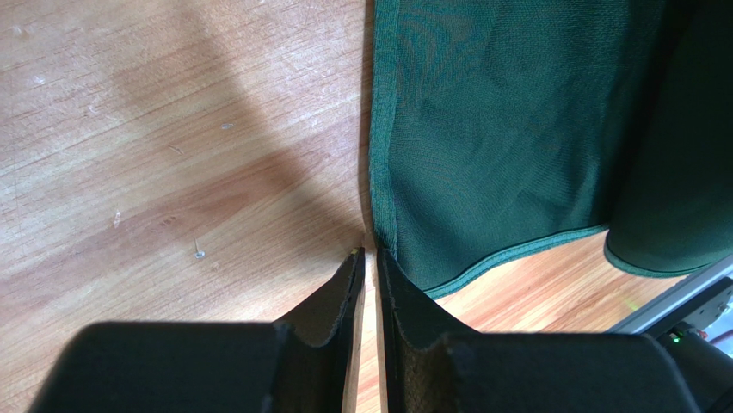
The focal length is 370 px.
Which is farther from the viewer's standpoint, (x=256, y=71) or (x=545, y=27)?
(x=545, y=27)

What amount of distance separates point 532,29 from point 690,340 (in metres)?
0.38

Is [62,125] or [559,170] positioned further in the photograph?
[559,170]

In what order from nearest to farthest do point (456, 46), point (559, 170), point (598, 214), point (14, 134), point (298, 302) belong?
1. point (14, 134)
2. point (456, 46)
3. point (298, 302)
4. point (559, 170)
5. point (598, 214)

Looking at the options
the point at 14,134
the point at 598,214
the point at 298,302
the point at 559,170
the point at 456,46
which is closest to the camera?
the point at 14,134

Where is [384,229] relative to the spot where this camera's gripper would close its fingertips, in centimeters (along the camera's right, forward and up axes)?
(0.6, -0.3, 1.1)

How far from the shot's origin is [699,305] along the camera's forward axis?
0.36m

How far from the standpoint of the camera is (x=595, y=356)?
0.104ft

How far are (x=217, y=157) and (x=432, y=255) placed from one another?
99mm

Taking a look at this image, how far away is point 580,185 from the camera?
0.614 feet

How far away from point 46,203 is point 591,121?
8.06 inches

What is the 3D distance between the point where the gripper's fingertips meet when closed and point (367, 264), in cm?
0.9

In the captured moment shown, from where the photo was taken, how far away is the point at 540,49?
0.455ft

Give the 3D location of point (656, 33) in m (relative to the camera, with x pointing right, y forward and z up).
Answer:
(0.121, 0.156, 0.075)

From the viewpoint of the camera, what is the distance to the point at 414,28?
0.11 meters

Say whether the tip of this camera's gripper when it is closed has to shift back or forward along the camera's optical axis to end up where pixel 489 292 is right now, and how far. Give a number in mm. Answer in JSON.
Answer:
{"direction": "forward", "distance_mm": 59}

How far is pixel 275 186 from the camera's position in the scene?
4.81 inches

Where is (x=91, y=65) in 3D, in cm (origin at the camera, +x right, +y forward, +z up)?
(-6.7, 8.7, 3.4)

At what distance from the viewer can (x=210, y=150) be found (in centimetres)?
10.8

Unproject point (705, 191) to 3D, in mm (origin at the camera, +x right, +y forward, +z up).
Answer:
(146, 161, 8)

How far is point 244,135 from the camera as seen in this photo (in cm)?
11.0

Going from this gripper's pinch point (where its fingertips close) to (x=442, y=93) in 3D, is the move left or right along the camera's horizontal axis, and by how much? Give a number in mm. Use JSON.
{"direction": "right", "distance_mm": 26}

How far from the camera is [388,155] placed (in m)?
0.13

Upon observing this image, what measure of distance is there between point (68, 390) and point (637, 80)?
0.693 ft

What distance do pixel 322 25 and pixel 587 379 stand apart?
10.4cm

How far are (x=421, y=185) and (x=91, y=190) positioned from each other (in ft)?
0.35

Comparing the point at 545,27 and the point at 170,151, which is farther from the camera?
the point at 545,27
